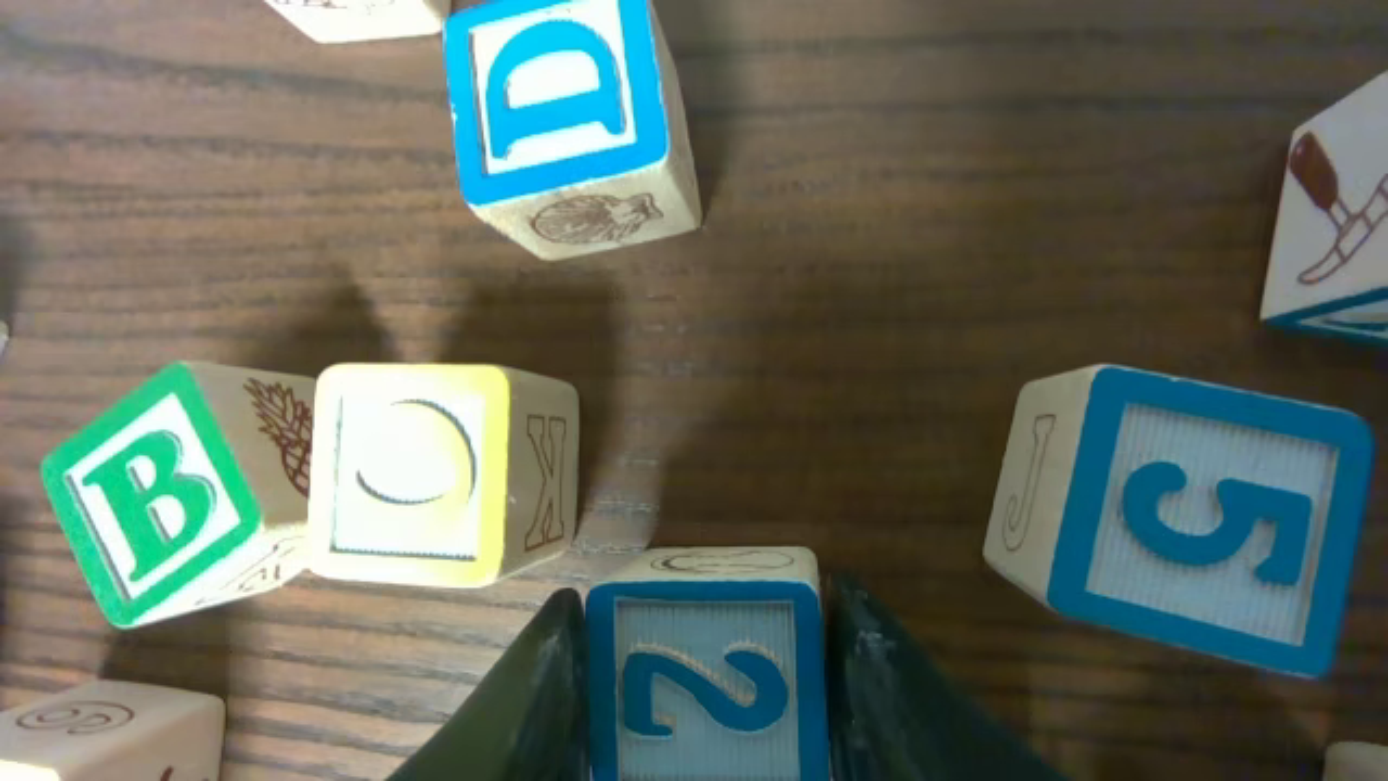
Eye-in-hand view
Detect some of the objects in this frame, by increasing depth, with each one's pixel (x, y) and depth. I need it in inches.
wooden toy block: [1224, 521], 3.0 in
wooden toy block: [703, 662], 3.3 in
wooden toy block: [460, 476], 3.5 in
wooden toy block: [1328, 270], 3.5 in
wooden toy block: [569, 122], 3.7 in
wooden toy block: [189, 493], 4.0 in

